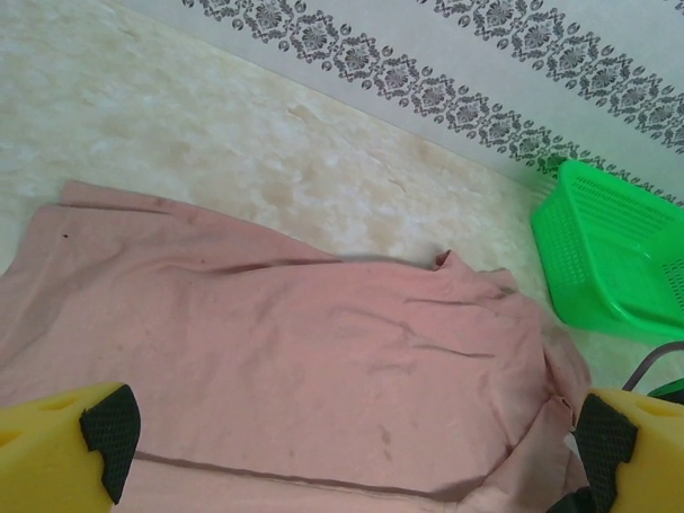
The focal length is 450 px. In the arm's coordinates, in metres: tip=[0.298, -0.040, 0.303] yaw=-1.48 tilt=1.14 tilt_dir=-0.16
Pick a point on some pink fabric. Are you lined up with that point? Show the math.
Pink fabric: at (304, 380)
Where the gripper would land if it went straight down: (155, 509)
Offset right in the picture ≈ 0.101 m
Offset up in the picture ≈ 0.106 m
Picture right, in the arm's axes = (cos(yaw), sin(yaw)) = (cos(-1.48), sin(-1.48)) = (0.091, -0.996)
Picture up, in the arm's axes = (-sin(yaw), cos(yaw)) = (0.996, 0.091)
Move = offset right × picture right + offset up × picture up = 0.101 × (0.091, -0.996) + 0.106 × (0.996, 0.091) = (0.115, -0.091) m
New position = tip + move = (0.298, -0.040) + (0.115, -0.091) = (0.413, -0.131) m
Distance to move = √(0.115² + (-0.091)²) = 0.147 m
Lined up (within 0.02 m)? 0.147 ≥ 0.02, so no
